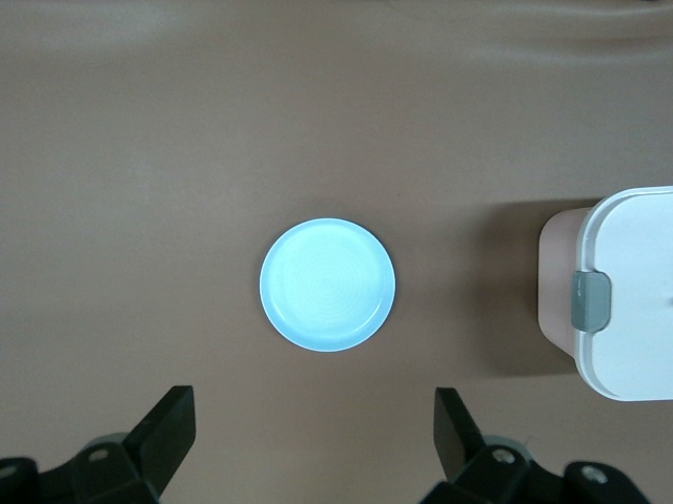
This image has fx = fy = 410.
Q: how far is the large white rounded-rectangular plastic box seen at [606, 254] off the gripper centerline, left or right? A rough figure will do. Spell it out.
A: Right two hundred ninety-two millimetres
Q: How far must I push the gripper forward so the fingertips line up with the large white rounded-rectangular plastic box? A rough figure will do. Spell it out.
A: Two hundred sixty-nine millimetres
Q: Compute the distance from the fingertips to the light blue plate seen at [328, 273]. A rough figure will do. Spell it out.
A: Four hundred eight millimetres
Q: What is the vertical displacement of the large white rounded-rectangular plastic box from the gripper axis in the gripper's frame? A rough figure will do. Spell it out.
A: Up forty-one millimetres
